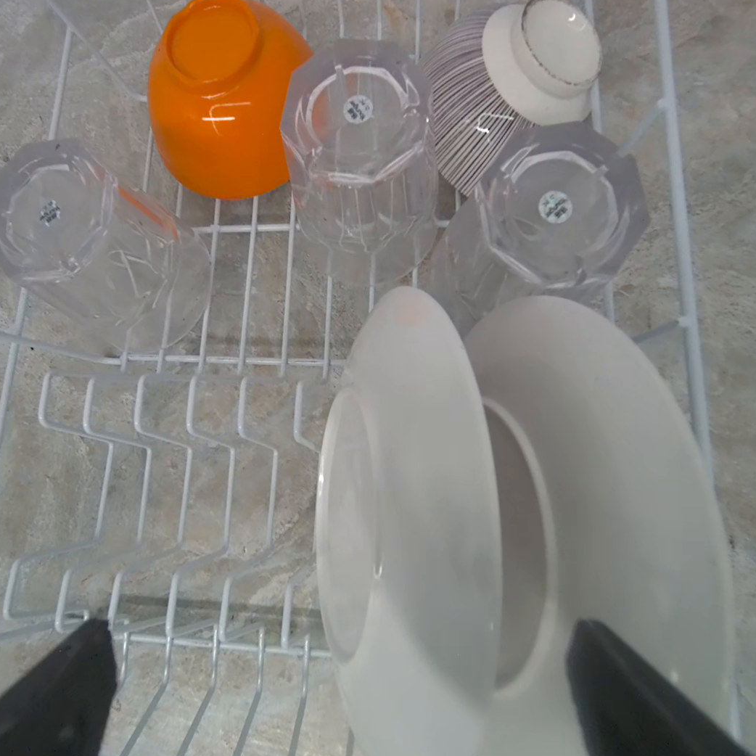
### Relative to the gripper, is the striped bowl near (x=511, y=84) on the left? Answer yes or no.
no

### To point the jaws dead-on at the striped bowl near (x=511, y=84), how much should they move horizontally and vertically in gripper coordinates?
right by 8.8 centimeters, then up by 9.8 centimeters

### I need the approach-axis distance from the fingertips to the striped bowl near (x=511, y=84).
21.5 centimeters

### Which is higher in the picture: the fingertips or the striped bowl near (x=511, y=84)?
the striped bowl near (x=511, y=84)

